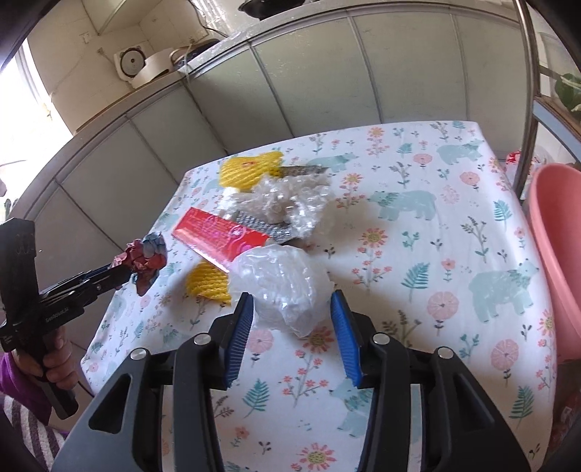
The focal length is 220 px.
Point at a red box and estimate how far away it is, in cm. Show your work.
Pixel: (218, 240)
Endpoints: (204, 258), (229, 220)
Span in pixels = sqrt((229 - 204)**2 + (258 - 220)**2) = 45 px
Actual span ~ 3.9 cm
Distance from the camera = focal length * actual span / span in pixels = 220 * 3.9 / 45 = 19.1 cm
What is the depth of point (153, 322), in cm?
20.4
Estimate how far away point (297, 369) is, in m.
0.131
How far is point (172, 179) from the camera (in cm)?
78.2
